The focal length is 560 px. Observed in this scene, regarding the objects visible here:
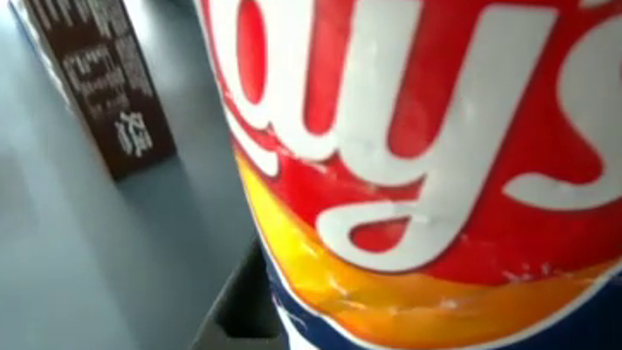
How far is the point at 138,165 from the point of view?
1.215 feet

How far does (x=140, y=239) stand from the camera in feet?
1.12

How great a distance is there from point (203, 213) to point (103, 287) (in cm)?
6.6

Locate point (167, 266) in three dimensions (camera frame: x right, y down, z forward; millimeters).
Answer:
(-76, 50, 320)

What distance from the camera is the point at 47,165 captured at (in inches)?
16.00

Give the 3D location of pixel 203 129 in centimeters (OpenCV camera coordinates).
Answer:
(-7.2, -3.1, 40.9)

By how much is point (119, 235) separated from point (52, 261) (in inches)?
1.44

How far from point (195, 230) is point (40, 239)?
9.3 centimetres

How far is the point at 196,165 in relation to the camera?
14.94 inches

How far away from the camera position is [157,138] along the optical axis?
36.6 centimetres

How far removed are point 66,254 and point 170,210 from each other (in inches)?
2.38

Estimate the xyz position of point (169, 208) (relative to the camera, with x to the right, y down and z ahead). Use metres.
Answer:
(-0.082, 0.020, 0.354)

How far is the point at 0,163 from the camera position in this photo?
418 millimetres

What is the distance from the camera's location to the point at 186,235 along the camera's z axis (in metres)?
0.34

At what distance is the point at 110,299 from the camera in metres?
0.31

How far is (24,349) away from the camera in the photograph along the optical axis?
0.29m
